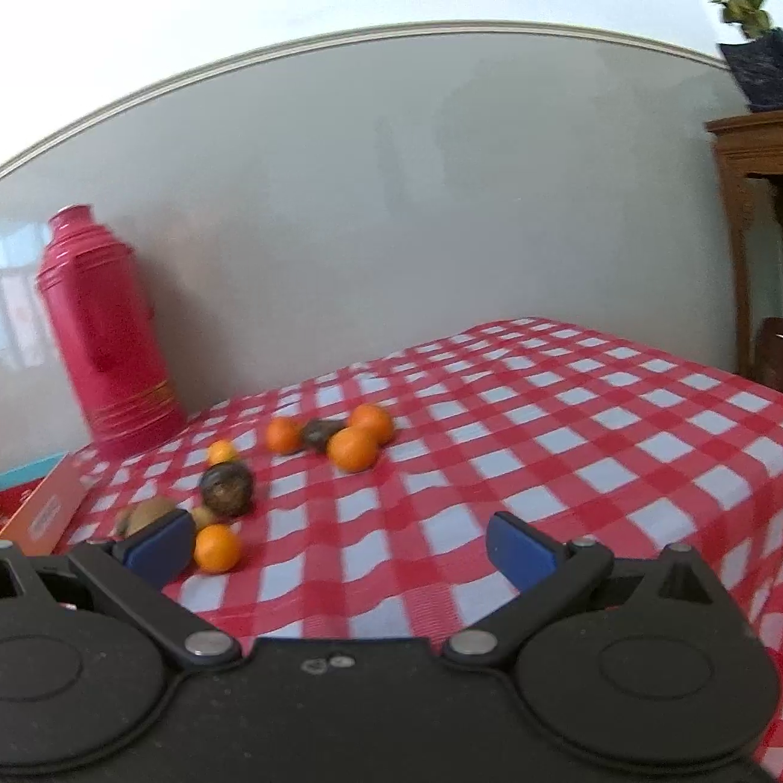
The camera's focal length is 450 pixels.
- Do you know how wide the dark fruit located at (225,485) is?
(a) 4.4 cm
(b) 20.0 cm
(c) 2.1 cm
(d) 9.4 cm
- (a)
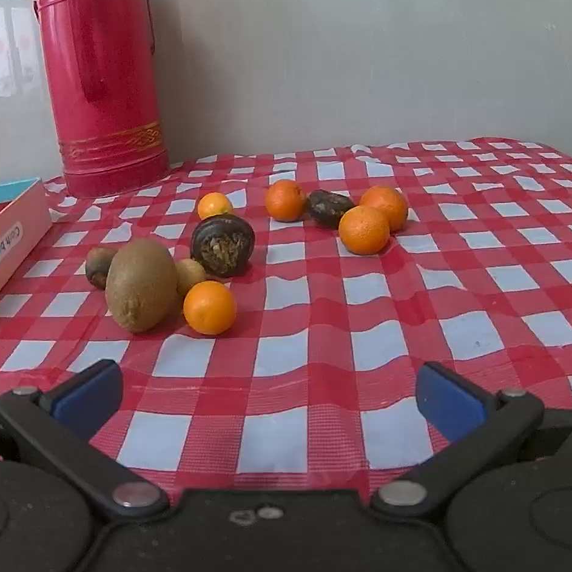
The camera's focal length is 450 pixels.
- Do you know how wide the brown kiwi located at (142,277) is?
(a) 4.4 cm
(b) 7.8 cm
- (a)
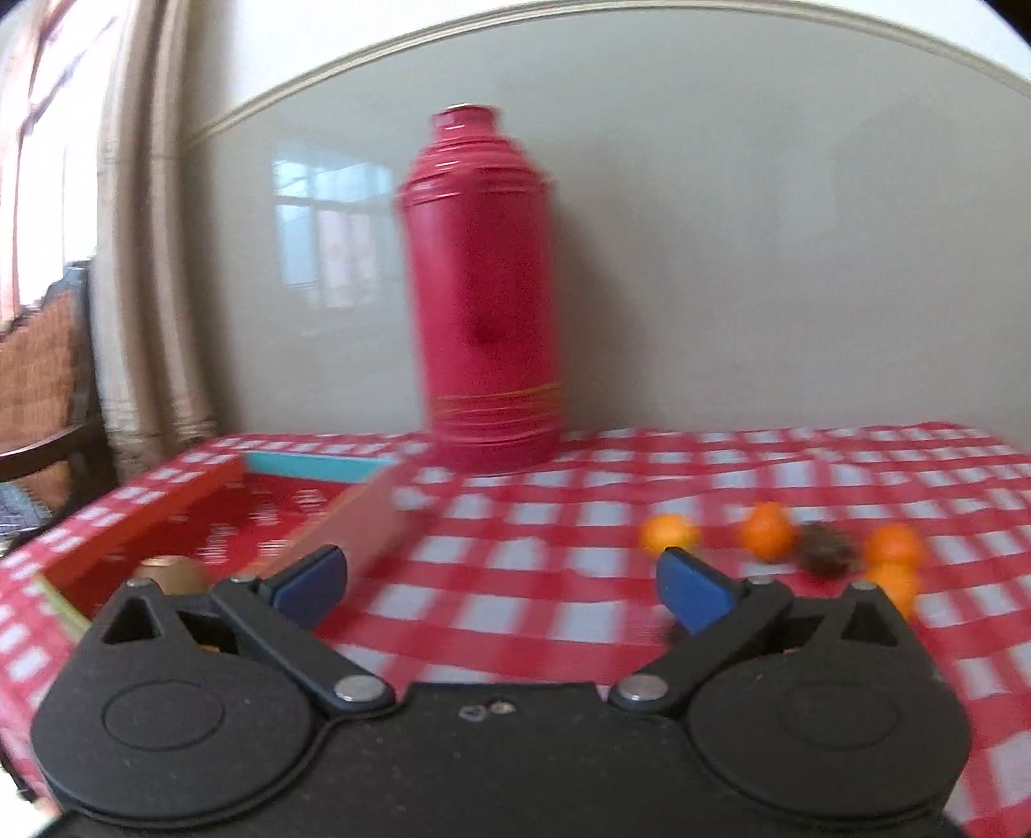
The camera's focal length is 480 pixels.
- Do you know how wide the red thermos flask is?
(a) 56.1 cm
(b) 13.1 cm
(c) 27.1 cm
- (b)
